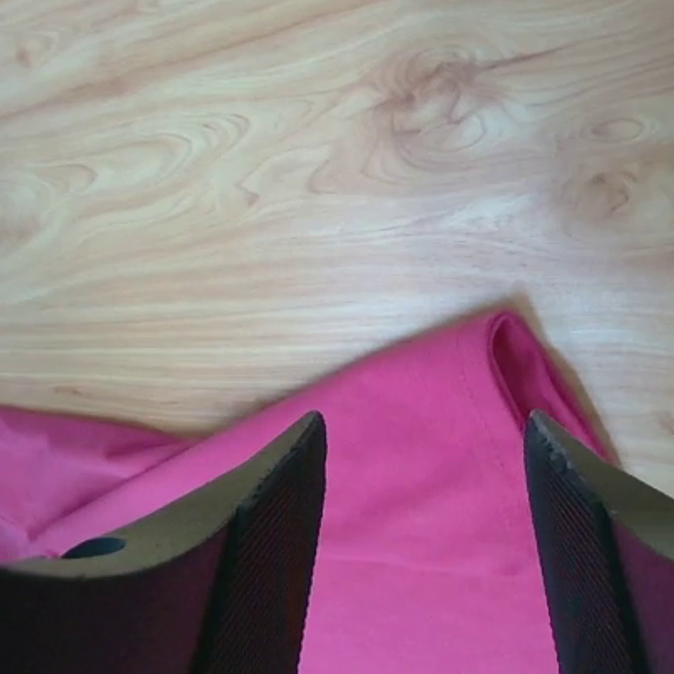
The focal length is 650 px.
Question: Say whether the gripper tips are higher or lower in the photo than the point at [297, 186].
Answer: lower

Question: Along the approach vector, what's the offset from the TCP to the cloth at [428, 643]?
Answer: 9 millimeters

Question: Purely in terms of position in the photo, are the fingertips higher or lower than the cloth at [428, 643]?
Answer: higher

